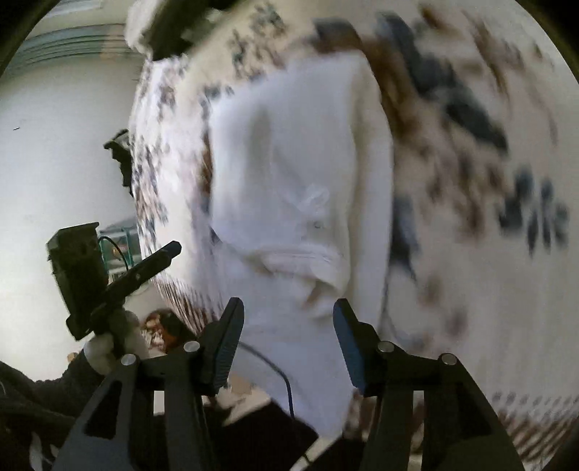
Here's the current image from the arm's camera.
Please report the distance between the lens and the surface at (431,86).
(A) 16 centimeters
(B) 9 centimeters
(B)
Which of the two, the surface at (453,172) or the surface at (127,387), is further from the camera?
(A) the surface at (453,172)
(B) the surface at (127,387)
(A)
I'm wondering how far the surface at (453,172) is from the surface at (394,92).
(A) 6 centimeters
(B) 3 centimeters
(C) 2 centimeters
(A)
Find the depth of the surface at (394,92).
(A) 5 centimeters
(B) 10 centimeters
(B)
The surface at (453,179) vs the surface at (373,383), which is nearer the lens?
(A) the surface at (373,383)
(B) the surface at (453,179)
(A)
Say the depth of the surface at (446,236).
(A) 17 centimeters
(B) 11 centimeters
(B)
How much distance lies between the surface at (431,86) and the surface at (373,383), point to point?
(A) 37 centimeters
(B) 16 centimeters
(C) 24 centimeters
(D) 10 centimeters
(B)
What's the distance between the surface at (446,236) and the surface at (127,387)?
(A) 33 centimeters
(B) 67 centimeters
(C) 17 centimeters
(C)
